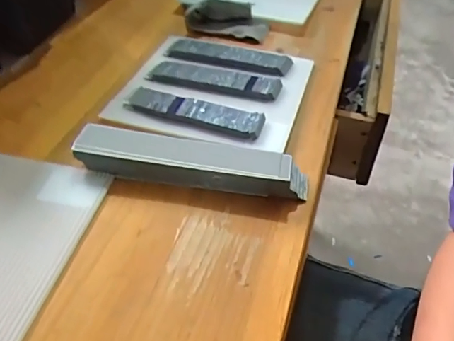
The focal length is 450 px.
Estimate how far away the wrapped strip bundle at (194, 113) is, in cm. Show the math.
Edge pixels: (128, 98), (262, 128)
Real span ≈ 11.7 cm
Span in pixels = √((262 - 128)² + (128 - 98)²) = 137 px
Distance from the camera = focal length · real span / span in pixels = 450 · 11.7 / 137 = 38.4 cm
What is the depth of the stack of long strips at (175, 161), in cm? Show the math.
Edge pixels: (72, 144), (308, 182)
Real span ≈ 17.5 cm
Span in pixels = √((308 - 72)² + (182 - 144)²) = 239 px
Distance from the camera = focal length · real span / span in pixels = 450 · 17.5 / 239 = 32.9 cm
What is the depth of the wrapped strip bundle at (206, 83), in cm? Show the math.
Edge pixels: (153, 68), (280, 92)
Real span ≈ 12.1 cm
Span in pixels = √((280 - 153)² + (92 - 68)²) = 129 px
Distance from the camera = focal length · real span / span in pixels = 450 · 12.1 / 129 = 42.2 cm
